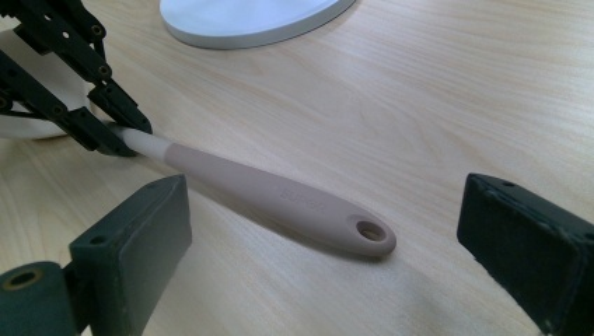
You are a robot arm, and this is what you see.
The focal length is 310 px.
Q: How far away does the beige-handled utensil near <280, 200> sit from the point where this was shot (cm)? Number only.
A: 14.5
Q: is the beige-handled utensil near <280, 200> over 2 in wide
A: No
